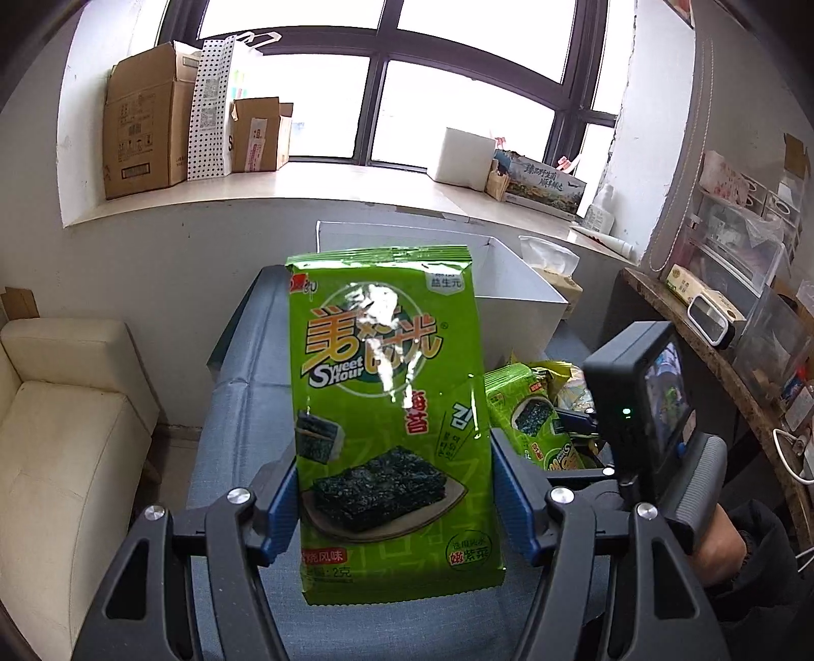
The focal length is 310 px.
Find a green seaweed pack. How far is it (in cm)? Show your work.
Position in the image: (388, 406)
Edge pixels: (294, 432), (488, 417)
Span in pixels = √((488 − 294)² + (432 − 417)²) = 195 px
Real span ≈ 6.6 cm
Distance from the camera = focal length × real span ÷ span in pixels = 310 × 6.6 ÷ 195 = 10.5 cm
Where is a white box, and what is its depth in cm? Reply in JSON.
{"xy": [514, 279], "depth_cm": 44.0}
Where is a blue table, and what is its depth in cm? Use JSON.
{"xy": [244, 406], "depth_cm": 29.1}
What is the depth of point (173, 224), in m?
0.431
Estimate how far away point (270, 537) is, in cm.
6.6
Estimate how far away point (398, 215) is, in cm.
51.7
